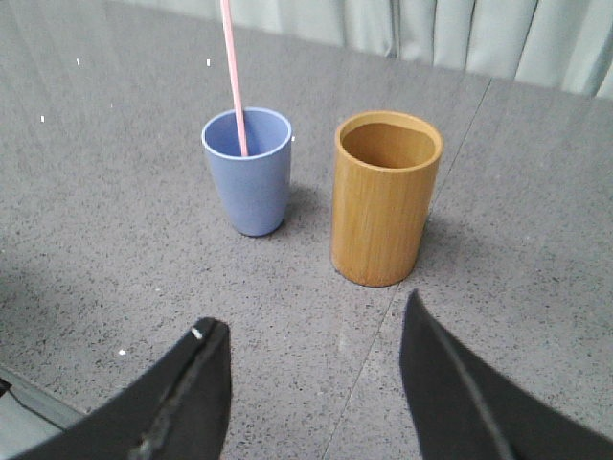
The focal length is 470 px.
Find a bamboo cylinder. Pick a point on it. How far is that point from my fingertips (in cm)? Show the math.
Where the fingertips would meet: at (315, 348), depth ~ 11.7 cm
Bamboo cylinder: at (388, 150), depth ~ 40.2 cm
Ahead = object depth - fingertip depth = 40.2 - 11.7 = 28.5 cm
Right of the fingertips ~ 6.9 cm
Down from the fingertips ~ -9.0 cm
Straight-line distance = sqrt(ahead**2 + right**2 + down**2) = sqrt(28.5**2 + 6.9**2 + (-9.0)**2) = 30.7 cm
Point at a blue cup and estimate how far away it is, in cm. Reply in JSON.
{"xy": [252, 184], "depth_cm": 40.3}
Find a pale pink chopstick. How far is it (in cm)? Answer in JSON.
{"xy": [233, 55], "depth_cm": 40.6}
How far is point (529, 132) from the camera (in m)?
0.595
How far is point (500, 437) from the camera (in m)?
0.064
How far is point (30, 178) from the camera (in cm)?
54.0
